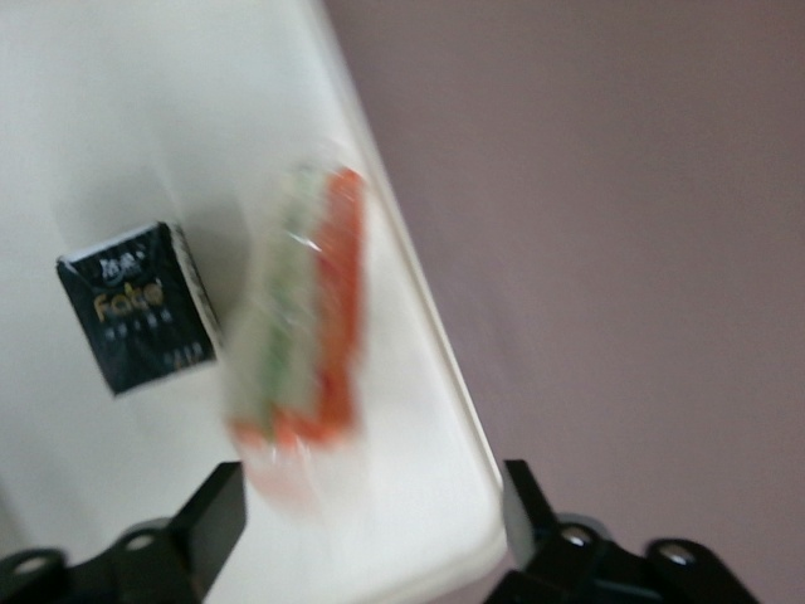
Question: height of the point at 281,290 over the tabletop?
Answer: 33 mm

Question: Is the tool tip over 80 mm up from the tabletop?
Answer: yes

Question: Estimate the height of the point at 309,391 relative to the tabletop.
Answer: 34 mm

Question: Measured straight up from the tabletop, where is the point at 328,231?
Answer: 31 mm

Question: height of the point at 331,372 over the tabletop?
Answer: 32 mm

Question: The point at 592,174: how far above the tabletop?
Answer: 0 mm

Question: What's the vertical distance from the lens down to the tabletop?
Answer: 275 mm

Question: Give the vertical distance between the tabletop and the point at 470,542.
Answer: 0 mm

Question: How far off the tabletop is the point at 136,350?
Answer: 32 mm

